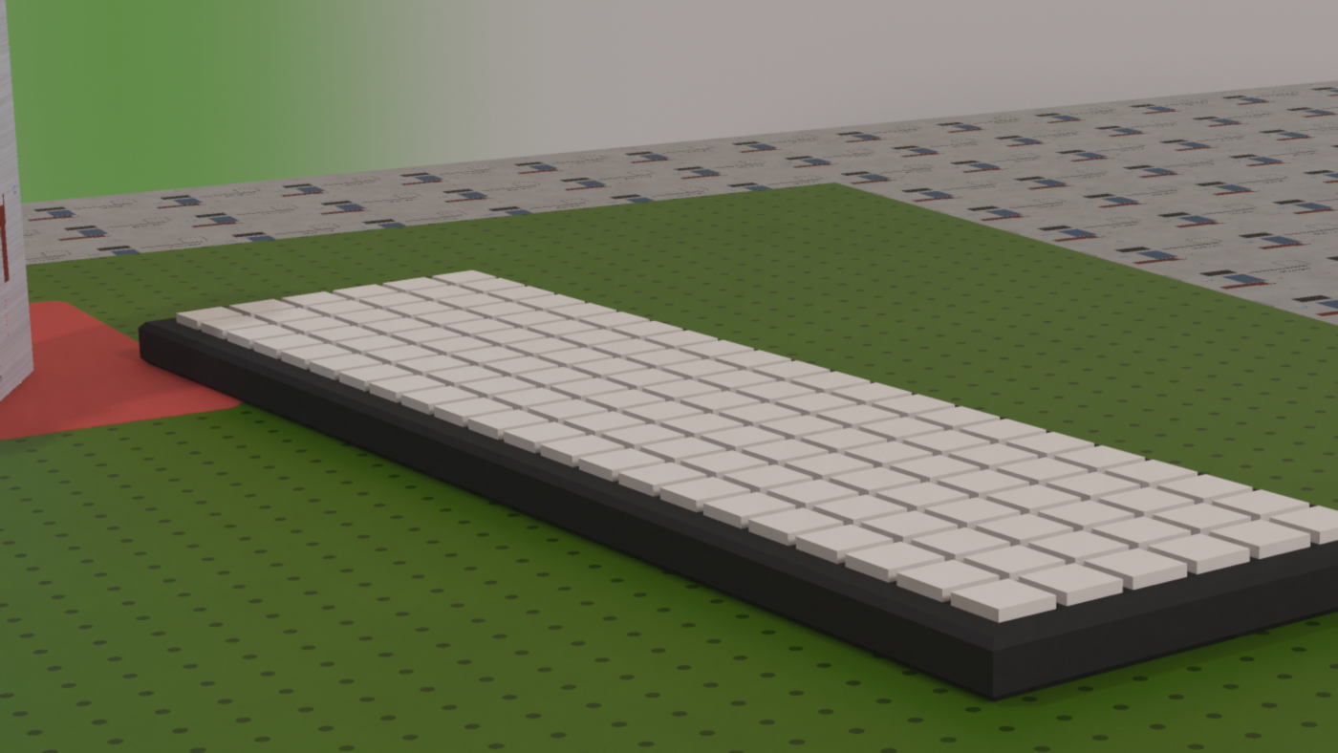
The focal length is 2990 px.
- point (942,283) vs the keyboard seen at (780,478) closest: the keyboard seen at (780,478)
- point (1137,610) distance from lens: 64.5 cm
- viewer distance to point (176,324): 97.0 cm
